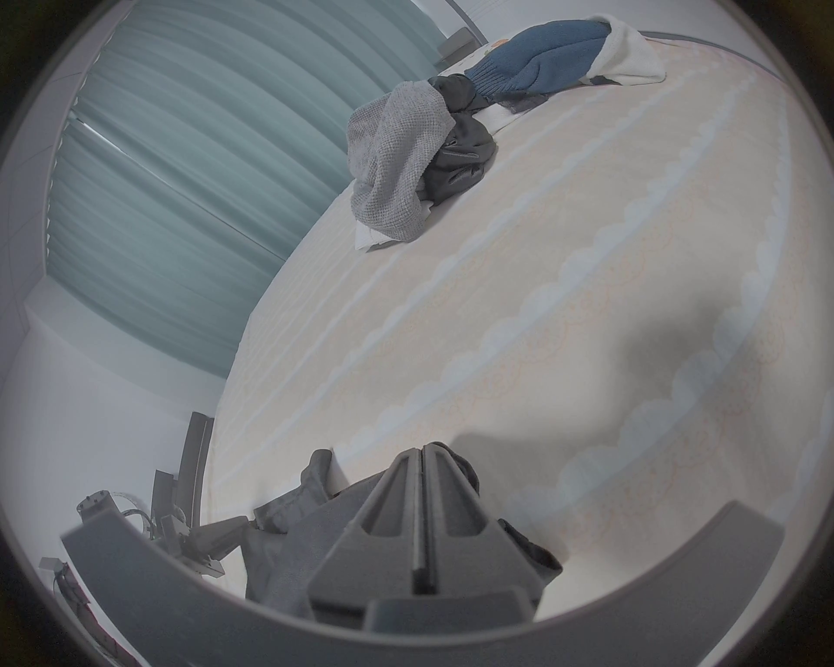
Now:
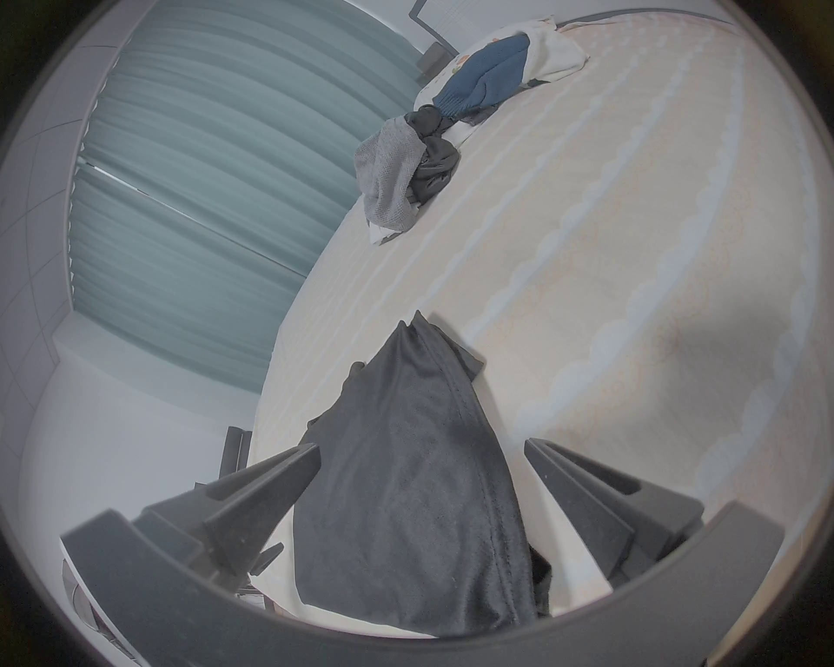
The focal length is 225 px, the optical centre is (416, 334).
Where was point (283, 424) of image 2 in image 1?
[237, 452]
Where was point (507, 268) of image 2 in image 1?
[617, 402]
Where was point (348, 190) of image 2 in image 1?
[341, 172]
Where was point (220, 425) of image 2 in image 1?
[185, 409]
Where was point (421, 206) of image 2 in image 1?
[435, 207]
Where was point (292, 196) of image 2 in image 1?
[279, 171]
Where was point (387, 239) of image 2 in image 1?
[379, 247]
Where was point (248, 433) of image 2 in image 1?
[211, 421]
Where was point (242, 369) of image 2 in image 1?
[211, 352]
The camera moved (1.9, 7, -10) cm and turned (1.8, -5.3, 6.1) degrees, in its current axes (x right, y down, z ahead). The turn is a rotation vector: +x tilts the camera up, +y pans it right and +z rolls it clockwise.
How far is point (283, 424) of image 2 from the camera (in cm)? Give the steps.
In image 1: (237, 452)
Lens distortion: too large to triangulate
Depth ≈ 47.0 cm
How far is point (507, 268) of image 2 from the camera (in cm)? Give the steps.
In image 1: (617, 402)
Lens distortion: too large to triangulate
Depth ≈ 16.0 cm
